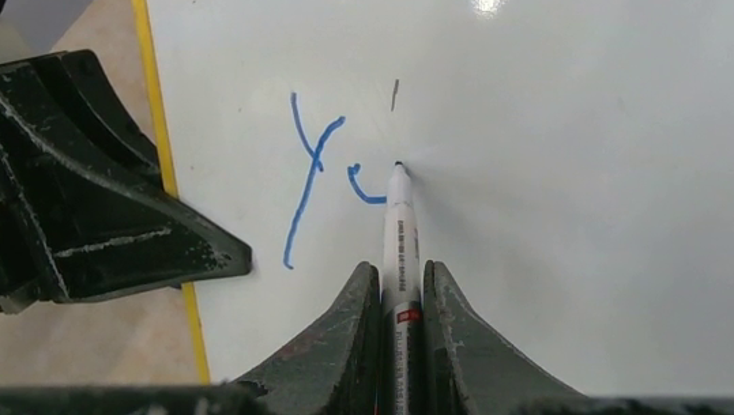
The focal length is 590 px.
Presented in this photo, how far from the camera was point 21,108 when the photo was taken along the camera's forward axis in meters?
0.235

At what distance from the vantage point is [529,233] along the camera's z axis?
193 millimetres

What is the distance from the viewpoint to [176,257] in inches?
10.08

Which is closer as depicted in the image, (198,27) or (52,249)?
(198,27)

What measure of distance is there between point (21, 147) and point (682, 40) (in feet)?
0.780

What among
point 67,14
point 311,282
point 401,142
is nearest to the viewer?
point 401,142

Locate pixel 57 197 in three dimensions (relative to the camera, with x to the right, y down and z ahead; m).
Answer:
(-0.126, -0.004, 0.253)

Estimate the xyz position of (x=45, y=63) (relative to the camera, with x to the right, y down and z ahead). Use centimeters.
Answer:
(-13.4, -6.1, 25.7)

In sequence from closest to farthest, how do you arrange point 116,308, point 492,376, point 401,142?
point 492,376, point 401,142, point 116,308

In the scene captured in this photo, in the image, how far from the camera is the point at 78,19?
0.591 m

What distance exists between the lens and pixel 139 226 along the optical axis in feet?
0.829

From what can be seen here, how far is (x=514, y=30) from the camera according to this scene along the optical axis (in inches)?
6.56

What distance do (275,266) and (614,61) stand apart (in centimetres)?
15.3

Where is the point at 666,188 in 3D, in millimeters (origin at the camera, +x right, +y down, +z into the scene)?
(90, -6, 168)

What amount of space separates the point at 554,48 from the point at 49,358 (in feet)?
1.363

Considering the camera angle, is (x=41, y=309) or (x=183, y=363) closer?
(x=183, y=363)

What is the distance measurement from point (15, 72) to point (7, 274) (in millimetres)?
80

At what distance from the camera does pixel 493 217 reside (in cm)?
19.6

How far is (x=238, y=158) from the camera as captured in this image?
0.754ft

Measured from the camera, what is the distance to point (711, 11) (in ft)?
0.485

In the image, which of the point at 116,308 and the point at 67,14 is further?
the point at 67,14

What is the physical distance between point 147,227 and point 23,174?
0.164 feet

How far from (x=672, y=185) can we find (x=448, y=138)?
0.229 feet
